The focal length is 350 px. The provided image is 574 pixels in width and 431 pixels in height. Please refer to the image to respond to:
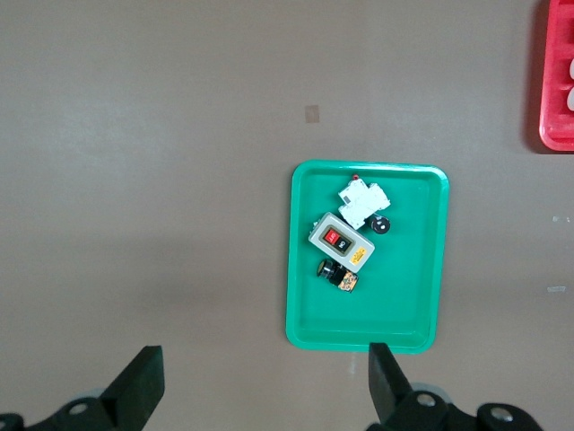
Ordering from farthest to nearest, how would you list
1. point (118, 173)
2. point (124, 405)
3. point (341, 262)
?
point (118, 173) > point (341, 262) > point (124, 405)

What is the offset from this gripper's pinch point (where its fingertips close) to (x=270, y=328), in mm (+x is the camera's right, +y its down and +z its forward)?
(-26, 139, 478)

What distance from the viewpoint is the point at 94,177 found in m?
0.616

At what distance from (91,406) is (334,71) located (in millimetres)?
587

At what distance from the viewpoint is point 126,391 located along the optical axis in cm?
11.7

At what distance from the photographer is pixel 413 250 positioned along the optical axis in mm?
618

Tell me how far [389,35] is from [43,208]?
2.230 ft

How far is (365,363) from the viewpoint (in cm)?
64.7

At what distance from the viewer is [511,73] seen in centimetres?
58.0

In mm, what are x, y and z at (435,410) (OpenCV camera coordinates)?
(42, 55, 99)

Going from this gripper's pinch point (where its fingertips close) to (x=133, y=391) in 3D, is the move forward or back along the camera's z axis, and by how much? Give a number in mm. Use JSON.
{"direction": "back", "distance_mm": 43}

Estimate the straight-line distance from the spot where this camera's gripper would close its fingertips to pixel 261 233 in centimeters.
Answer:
46.1

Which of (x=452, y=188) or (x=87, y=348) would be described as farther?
(x=87, y=348)

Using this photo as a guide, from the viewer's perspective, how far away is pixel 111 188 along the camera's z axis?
61.8cm

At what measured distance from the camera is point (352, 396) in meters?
0.655

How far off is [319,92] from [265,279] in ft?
1.118

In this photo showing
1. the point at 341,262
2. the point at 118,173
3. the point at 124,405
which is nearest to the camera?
the point at 124,405

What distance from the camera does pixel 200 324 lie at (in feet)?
2.114

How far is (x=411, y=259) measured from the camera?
2.034 feet

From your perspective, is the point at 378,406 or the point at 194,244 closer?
the point at 378,406

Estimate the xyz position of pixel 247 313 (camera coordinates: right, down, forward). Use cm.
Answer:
(-7.9, 17.4, 64.0)

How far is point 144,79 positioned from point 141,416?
59.4cm

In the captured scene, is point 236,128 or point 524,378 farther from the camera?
point 524,378

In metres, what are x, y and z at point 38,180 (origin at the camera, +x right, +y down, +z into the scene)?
(-0.452, -0.069, 0.619)

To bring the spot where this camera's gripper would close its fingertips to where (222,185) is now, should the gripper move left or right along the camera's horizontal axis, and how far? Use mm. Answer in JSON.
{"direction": "left", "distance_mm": 108}

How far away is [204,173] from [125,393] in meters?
0.524

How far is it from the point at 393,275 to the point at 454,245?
120mm
